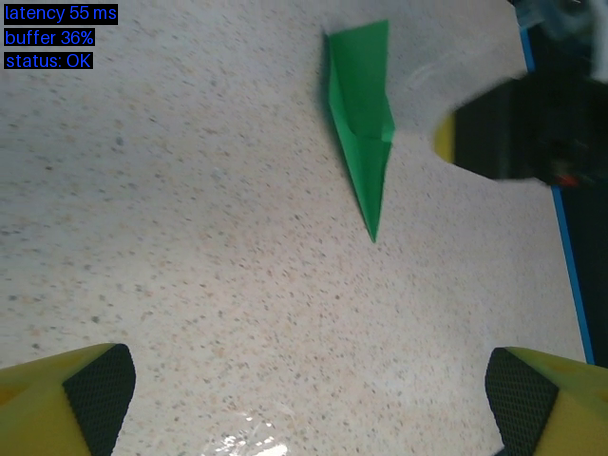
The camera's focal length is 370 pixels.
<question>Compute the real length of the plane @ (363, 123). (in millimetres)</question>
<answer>Probably 182mm.</answer>
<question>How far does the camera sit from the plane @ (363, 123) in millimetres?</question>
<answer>That's 336mm.</answer>
